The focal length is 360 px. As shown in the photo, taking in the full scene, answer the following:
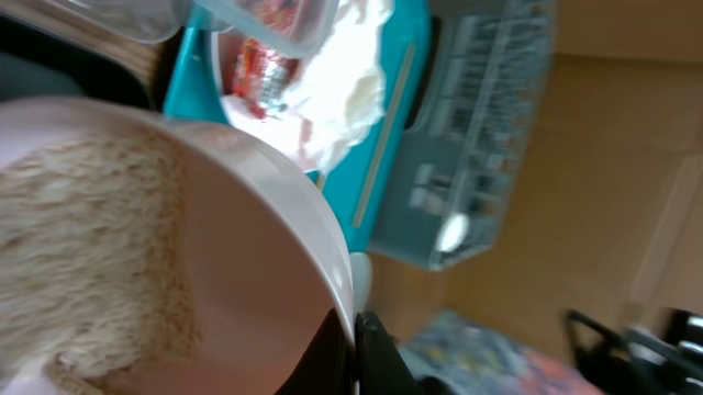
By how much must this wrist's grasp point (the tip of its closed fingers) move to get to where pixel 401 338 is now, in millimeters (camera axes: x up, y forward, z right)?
(-272, 684, 106)

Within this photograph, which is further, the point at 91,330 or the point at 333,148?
the point at 333,148

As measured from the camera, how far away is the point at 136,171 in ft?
0.364

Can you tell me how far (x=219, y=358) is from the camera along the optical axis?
5.24 inches

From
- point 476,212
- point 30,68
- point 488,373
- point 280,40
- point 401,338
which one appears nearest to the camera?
point 30,68

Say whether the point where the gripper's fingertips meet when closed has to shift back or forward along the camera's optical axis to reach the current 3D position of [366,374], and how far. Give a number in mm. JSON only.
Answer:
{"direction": "back", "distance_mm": 34}

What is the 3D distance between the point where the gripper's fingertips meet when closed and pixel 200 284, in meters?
0.070

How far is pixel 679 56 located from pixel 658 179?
0.281 meters

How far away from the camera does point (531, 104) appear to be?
33.19 inches

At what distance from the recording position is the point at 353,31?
0.287 meters

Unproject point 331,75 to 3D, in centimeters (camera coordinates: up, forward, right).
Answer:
(10.4, 29.8, -1.9)

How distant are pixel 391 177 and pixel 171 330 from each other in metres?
0.373

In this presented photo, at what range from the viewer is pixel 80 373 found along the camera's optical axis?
4.63 inches

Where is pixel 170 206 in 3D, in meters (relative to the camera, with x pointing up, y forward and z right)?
(-0.003, 0.122, -0.063)

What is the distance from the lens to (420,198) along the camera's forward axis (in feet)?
1.512

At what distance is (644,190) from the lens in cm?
86.1

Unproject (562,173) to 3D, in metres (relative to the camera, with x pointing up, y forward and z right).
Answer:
(0.066, 0.939, 0.554)

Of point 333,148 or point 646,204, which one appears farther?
point 646,204

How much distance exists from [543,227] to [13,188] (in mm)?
1050

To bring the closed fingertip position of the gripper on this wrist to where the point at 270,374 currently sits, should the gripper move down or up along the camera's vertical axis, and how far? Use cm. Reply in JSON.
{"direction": "down", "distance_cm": 3.2}

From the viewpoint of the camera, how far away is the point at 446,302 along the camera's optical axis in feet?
3.463

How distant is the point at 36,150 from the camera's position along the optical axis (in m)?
0.096

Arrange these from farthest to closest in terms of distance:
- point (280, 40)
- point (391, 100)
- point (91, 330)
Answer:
point (391, 100)
point (280, 40)
point (91, 330)

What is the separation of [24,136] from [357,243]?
38.1 centimetres

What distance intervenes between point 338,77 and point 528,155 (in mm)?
828

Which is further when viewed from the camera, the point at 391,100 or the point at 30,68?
the point at 391,100

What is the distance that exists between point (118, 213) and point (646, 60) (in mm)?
1127
